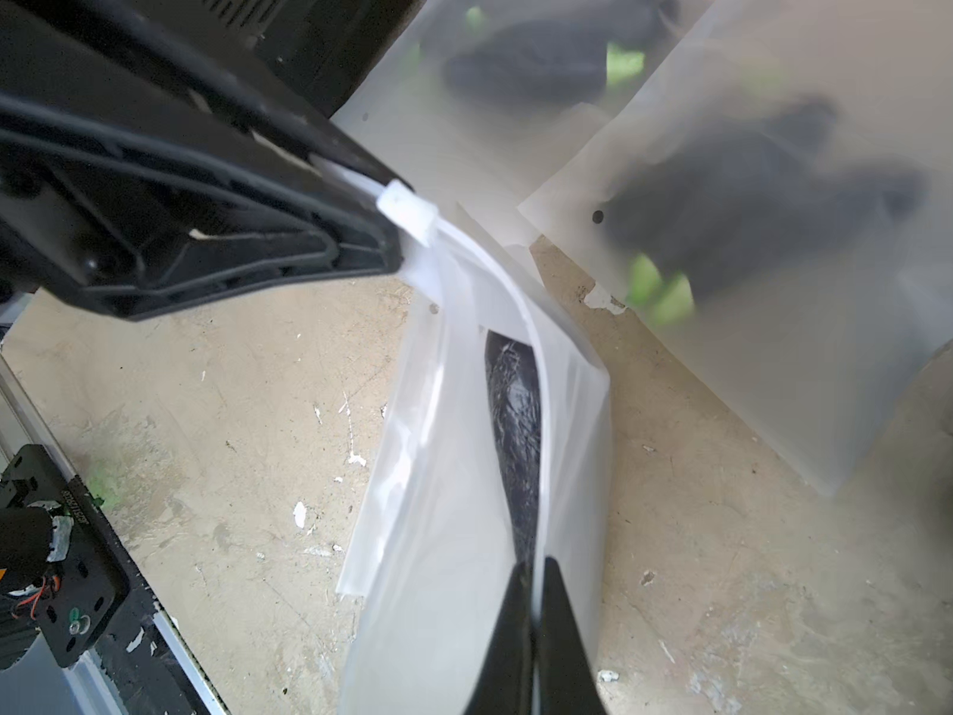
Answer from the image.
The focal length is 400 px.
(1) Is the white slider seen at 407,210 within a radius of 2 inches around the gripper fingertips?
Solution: No
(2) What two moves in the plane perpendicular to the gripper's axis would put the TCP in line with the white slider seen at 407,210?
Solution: Left: 1.1 inches / up: 2.9 inches
